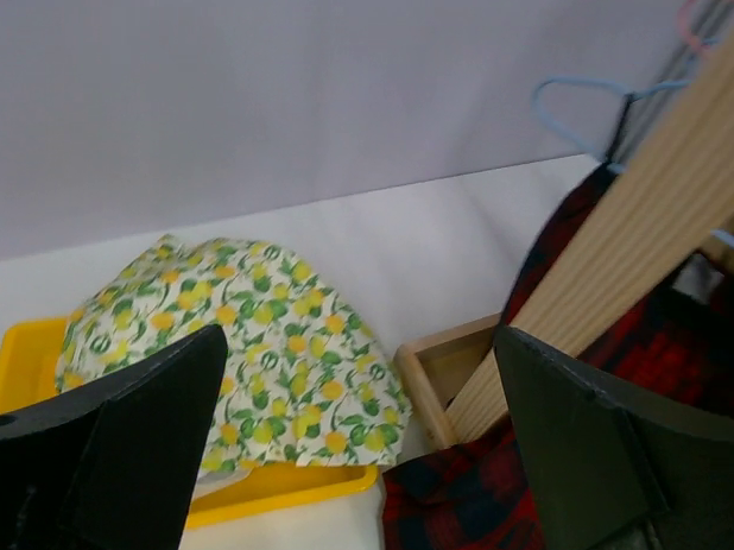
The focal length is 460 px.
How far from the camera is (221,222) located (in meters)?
0.702

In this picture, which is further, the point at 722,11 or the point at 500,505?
the point at 722,11

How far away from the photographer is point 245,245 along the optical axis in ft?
1.868

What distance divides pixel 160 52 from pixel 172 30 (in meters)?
0.028

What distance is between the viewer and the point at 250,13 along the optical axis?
1.594 feet

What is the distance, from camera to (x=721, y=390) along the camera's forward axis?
0.380 meters

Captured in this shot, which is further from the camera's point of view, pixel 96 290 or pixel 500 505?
pixel 96 290

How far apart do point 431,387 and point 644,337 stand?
226mm

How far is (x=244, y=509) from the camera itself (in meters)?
0.430

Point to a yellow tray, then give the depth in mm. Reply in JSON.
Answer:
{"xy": [18, 356], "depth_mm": 494}

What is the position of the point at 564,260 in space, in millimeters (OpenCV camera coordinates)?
(125, -9, 291)

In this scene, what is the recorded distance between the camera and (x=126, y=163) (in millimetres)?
573

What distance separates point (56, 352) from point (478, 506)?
0.493m

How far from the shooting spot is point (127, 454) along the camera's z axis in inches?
3.44

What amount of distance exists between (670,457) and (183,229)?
0.702 metres

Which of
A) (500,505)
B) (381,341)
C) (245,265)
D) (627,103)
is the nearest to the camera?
(627,103)

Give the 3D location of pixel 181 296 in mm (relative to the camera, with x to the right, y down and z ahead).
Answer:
(-204, 23, 507)

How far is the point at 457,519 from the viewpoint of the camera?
0.407 metres

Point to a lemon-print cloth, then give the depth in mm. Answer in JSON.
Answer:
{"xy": [261, 345], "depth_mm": 510}
